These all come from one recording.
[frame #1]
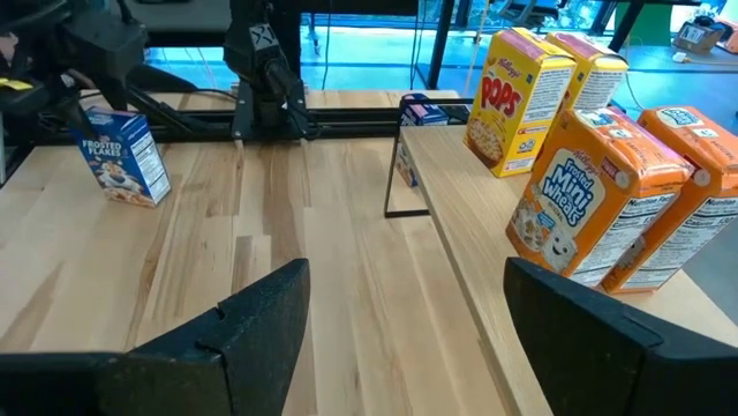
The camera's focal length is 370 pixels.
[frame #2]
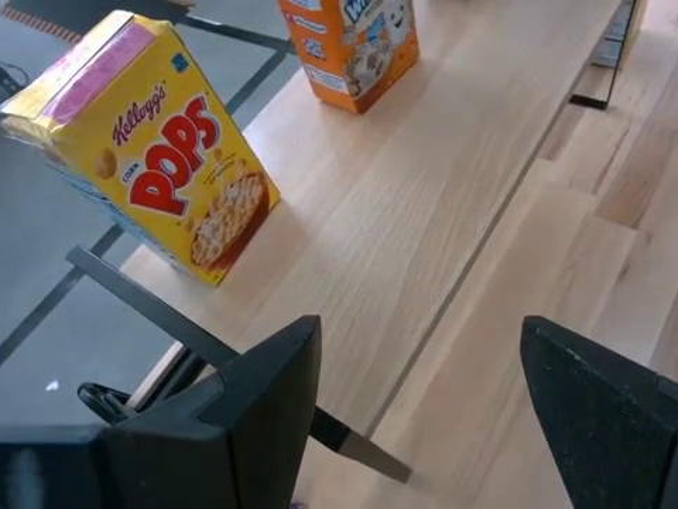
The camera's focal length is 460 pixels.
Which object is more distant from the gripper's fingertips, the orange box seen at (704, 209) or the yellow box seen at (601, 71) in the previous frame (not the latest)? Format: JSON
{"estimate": "yellow box"}
